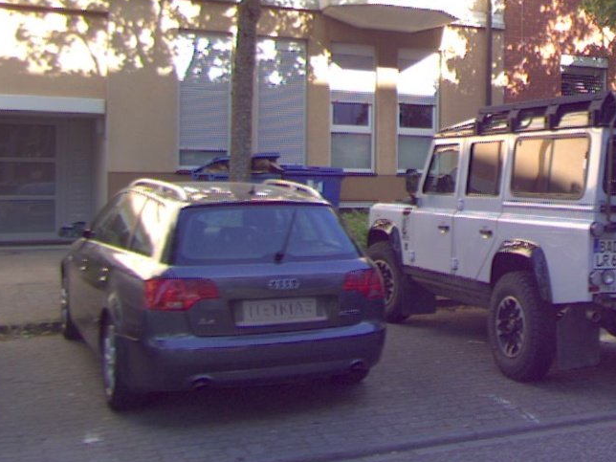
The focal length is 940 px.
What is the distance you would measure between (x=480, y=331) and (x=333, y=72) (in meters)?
10.5

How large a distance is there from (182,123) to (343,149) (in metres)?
3.04

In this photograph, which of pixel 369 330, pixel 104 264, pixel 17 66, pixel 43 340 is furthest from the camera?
pixel 17 66

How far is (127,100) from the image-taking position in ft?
57.0

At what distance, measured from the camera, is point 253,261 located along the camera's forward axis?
6.06 meters

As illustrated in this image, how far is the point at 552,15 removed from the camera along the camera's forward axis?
772 inches

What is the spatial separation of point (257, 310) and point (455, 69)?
1388 centimetres

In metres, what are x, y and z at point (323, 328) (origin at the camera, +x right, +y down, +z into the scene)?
(0.12, 0.58, 6.00)

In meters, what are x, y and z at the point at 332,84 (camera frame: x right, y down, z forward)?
(0.50, -2.72, 18.53)

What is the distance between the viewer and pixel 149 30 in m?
17.4

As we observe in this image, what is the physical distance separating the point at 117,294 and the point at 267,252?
87 cm

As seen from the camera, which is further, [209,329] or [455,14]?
[455,14]

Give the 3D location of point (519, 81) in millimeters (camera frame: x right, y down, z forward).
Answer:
(4425, -3033, 19468)

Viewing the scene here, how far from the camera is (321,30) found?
718 inches

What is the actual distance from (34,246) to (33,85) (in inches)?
103

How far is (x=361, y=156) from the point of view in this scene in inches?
743

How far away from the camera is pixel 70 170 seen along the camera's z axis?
19.1 meters

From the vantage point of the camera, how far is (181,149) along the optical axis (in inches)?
705

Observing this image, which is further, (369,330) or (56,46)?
(56,46)

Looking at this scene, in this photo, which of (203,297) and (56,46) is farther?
(56,46)

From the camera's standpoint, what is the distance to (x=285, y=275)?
19.8 feet

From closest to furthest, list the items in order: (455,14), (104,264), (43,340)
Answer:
(104,264) < (43,340) < (455,14)

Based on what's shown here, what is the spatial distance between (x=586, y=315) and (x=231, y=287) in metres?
2.35
